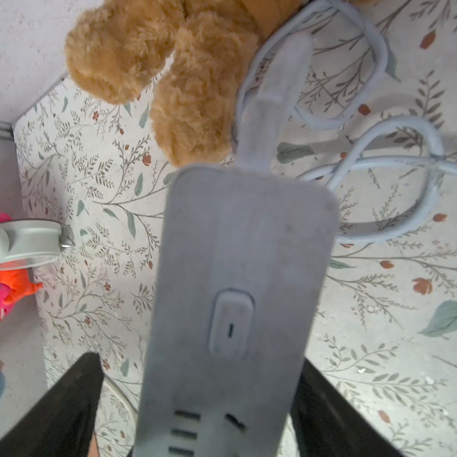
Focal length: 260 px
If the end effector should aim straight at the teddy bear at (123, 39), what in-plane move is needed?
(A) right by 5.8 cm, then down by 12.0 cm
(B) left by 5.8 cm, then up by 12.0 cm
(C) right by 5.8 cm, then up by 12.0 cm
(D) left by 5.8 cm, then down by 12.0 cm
B

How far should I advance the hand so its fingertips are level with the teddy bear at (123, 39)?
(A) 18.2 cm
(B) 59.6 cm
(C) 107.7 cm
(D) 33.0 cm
A

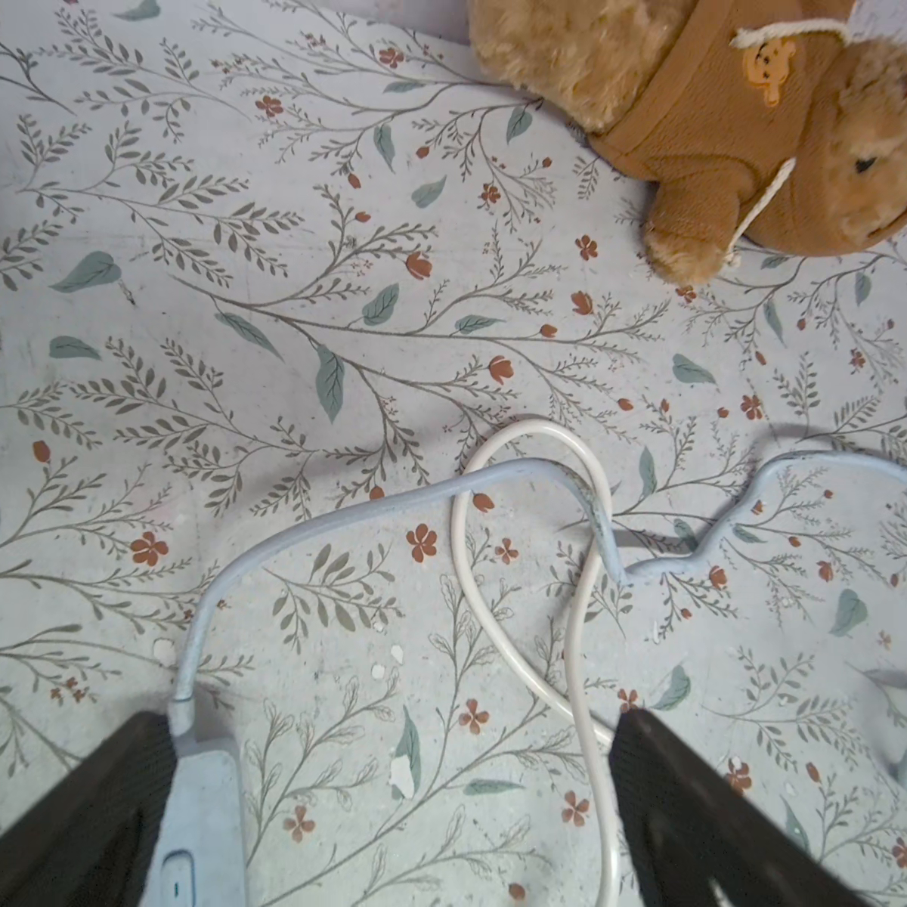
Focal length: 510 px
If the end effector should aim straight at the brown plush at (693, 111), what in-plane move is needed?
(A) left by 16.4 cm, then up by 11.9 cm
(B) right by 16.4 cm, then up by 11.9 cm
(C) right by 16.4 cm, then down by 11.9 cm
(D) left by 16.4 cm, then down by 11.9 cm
B

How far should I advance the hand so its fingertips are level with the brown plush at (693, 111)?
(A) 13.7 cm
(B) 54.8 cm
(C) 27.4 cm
C

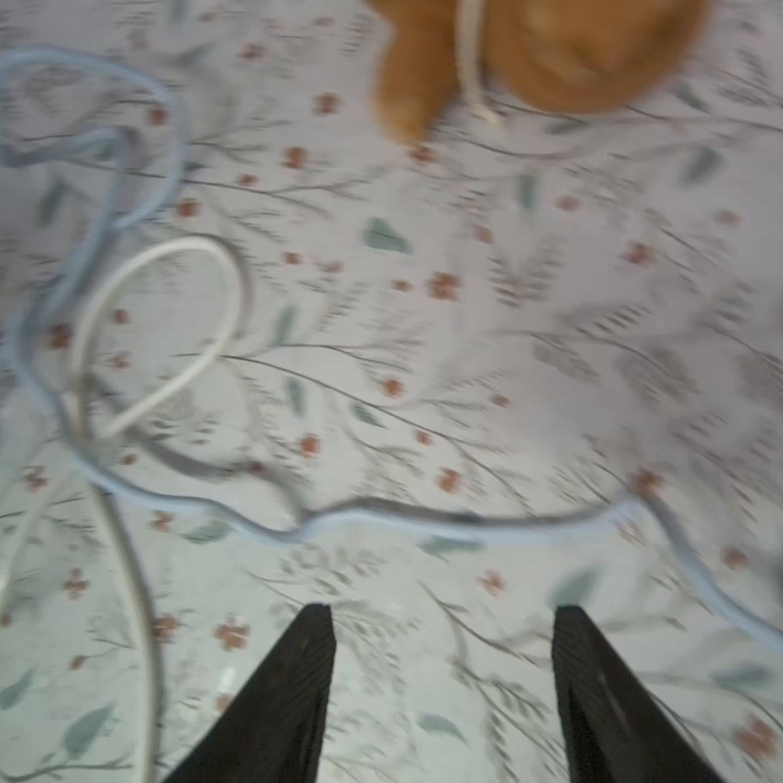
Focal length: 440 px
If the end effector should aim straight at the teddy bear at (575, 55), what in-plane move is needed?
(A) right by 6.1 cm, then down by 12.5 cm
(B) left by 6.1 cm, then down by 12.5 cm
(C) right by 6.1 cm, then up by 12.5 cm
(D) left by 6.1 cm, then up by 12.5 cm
C

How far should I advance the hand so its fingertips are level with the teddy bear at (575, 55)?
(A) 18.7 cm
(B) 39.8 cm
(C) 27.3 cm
A

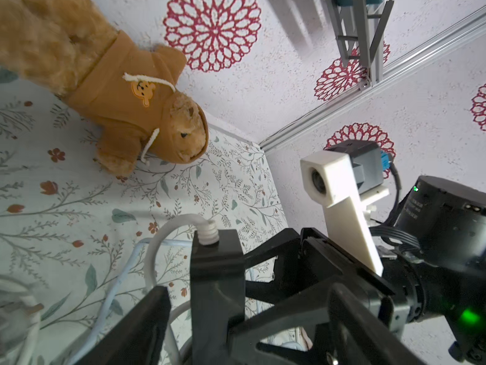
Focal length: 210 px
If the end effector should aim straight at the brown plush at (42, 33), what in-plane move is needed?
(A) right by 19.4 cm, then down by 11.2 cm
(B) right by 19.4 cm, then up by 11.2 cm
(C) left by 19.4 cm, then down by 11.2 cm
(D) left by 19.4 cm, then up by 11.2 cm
D

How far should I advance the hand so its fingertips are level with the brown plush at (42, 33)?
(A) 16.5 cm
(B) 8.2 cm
A

